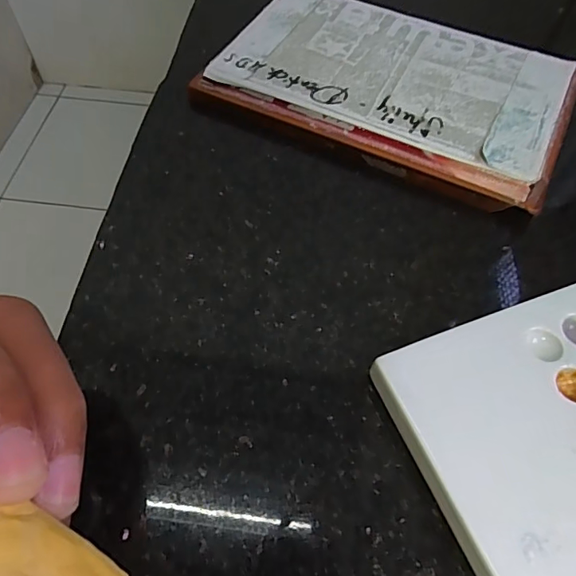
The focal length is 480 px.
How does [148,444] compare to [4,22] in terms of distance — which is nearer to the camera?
[148,444]

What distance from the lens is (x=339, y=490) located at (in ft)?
0.441

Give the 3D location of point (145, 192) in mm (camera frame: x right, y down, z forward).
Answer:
(-57, -38, 189)

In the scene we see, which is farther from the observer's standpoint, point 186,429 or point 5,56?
point 5,56

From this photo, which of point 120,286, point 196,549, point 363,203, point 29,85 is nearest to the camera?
point 196,549

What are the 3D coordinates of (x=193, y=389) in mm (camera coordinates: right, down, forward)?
(-30, 32, 148)

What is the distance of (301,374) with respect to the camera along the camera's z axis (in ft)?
0.500

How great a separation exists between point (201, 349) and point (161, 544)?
0.057m

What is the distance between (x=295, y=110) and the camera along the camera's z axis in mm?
202

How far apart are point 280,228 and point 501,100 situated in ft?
0.360

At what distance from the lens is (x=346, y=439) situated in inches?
5.58

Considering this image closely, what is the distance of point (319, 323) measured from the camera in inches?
6.36

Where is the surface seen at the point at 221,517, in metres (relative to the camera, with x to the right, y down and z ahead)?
(-0.018, 0.063, 0.129)

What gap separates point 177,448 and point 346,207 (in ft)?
0.358

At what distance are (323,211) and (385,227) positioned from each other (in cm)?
2.5

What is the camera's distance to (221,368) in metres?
0.152

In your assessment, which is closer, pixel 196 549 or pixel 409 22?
pixel 196 549

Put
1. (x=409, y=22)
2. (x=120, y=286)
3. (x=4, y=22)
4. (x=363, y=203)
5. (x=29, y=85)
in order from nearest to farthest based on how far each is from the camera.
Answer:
1. (x=120, y=286)
2. (x=363, y=203)
3. (x=409, y=22)
4. (x=4, y=22)
5. (x=29, y=85)

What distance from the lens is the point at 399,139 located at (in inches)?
7.60

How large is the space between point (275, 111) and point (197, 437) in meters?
0.140

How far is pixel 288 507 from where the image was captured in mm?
131

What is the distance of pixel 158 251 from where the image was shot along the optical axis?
0.174m

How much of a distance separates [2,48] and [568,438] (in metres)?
1.507
